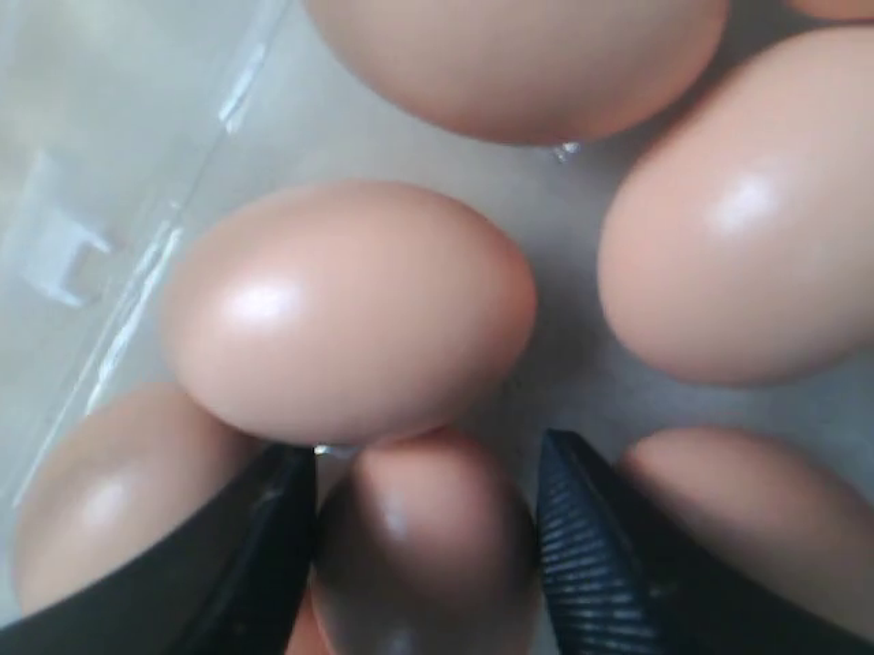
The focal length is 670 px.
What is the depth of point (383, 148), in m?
0.132
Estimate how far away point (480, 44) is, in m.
0.076
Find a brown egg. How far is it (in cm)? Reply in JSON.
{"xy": [347, 313], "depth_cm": 8.5}
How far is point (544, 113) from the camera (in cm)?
8.3
